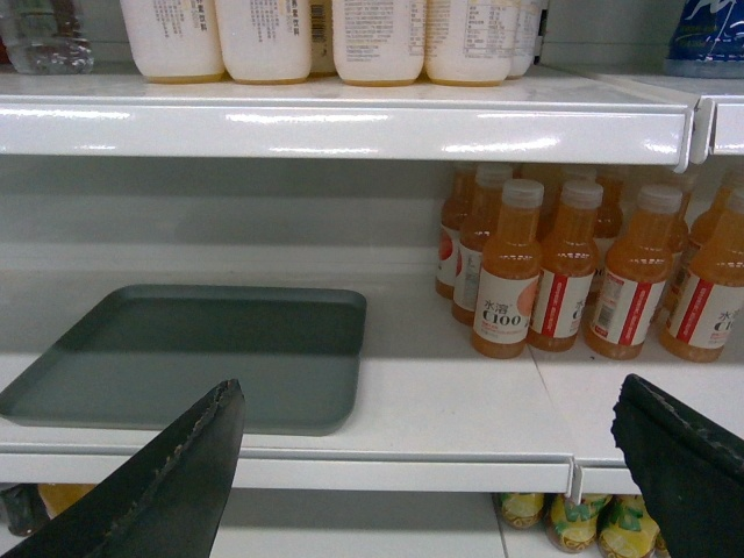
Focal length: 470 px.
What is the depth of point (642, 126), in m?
0.253
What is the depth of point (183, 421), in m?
0.083
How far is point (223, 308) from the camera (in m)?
0.611
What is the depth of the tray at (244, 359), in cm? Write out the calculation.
Real span ≈ 35.4 cm
Edges: (43, 353), (358, 363)
Apparent span = sqrt((358 - 43)^2 + (363 - 353)^2) = 315 px
Depth = focal length * real span / apparent span = 470 * 35.4 / 315 = 52.8 cm
